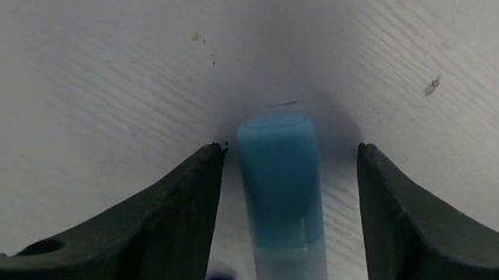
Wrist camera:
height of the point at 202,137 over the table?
approx. 0.000 m

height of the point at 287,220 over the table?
approx. 0.015 m

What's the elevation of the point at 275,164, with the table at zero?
approx. 0.016 m

